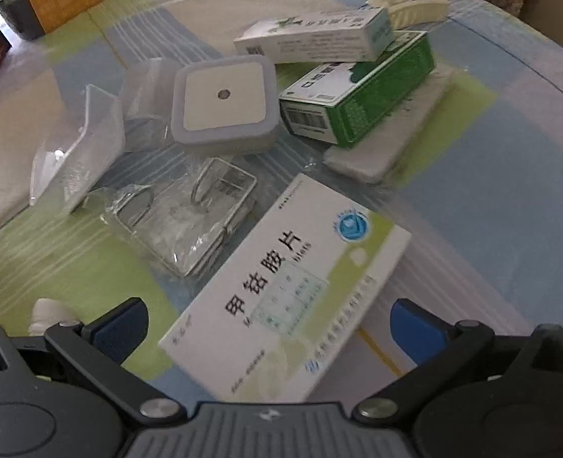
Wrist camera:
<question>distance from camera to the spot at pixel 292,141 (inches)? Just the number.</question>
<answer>9.7</answer>
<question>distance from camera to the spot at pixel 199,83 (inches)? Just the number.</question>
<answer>8.4</answer>
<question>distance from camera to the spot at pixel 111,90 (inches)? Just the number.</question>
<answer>11.5</answer>
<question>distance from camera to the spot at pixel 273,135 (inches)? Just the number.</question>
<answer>8.0</answer>
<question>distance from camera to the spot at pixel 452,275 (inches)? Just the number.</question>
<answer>7.6</answer>
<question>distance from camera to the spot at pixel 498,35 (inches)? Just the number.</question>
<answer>11.9</answer>
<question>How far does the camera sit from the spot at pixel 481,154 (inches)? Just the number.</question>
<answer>9.1</answer>
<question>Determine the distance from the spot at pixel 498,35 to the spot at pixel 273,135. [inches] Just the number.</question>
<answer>11.5</answer>
